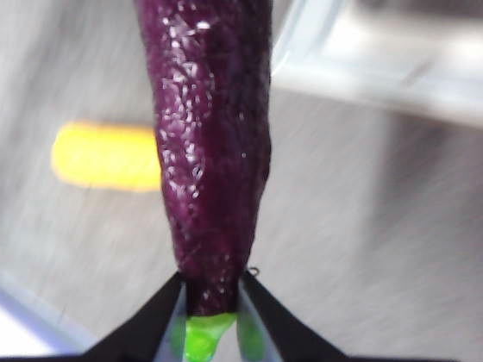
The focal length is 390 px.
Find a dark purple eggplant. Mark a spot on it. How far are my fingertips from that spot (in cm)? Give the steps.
Where the fingertips would meet: at (213, 280), depth ≈ 13.4 cm
Dark purple eggplant: at (208, 46), depth ≈ 9.3 cm
Ahead = object depth - fingertip depth = 9.3 - 13.4 = -4.1 cm
Right of the fingertips ≈ -0.1 cm
Down from the fingertips ≈ -6.4 cm
Distance = sqrt(ahead^2 + right^2 + down^2) = sqrt((-4.1)^2 + (-0.1)^2 + (-6.4)^2) = 7.6 cm
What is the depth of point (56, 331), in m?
0.35
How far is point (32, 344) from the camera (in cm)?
36.1
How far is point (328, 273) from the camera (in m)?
0.25
